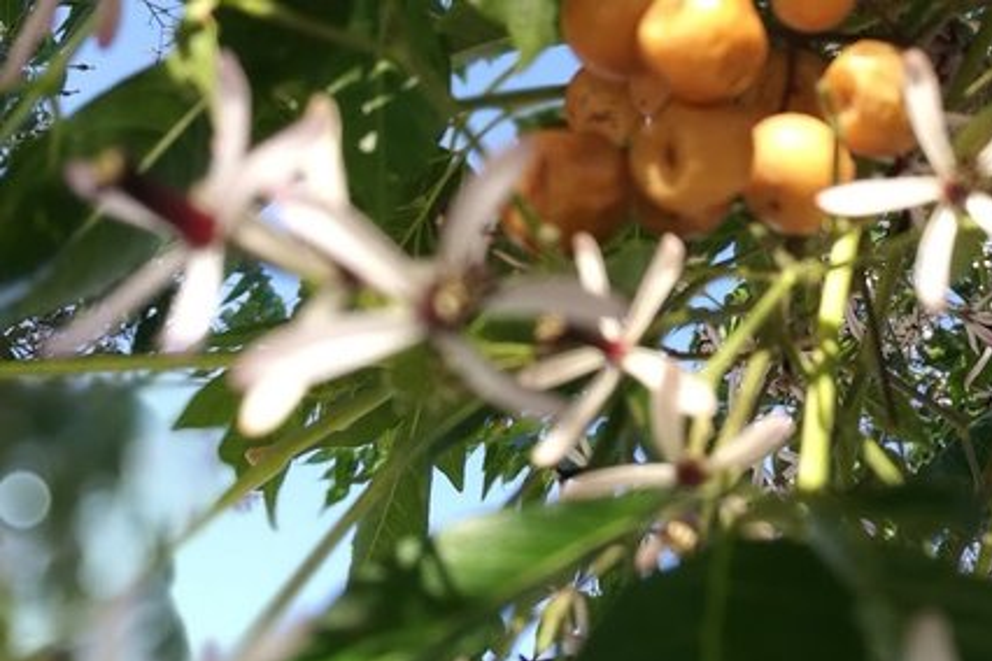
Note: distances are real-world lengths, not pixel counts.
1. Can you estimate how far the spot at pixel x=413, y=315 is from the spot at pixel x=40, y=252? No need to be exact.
Around 5 cm.
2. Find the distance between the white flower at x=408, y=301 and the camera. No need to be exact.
Around 16 cm.
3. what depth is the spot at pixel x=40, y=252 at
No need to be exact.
Around 19 cm.
